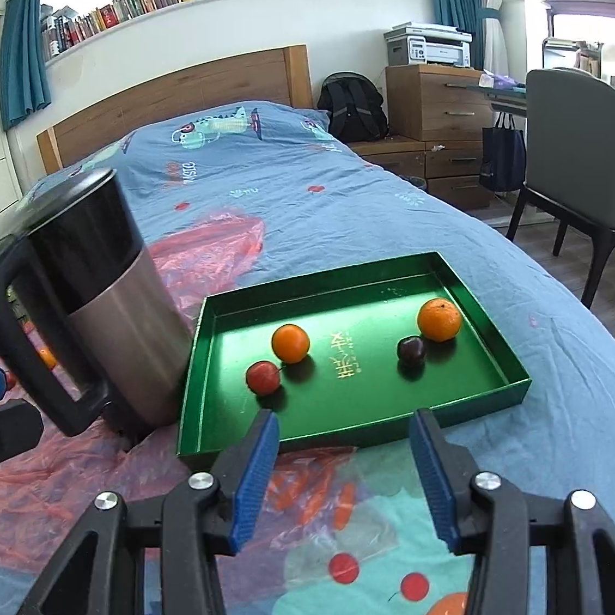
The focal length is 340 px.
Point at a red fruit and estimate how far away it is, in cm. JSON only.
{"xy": [262, 377], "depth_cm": 29.3}
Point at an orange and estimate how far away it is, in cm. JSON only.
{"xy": [290, 342], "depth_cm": 31.9}
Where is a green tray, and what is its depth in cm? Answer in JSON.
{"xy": [495, 359], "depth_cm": 30.6}
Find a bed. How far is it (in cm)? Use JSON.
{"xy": [298, 204], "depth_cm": 67.2}
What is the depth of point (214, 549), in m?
0.062
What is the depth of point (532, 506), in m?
0.067
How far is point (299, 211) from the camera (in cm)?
63.1
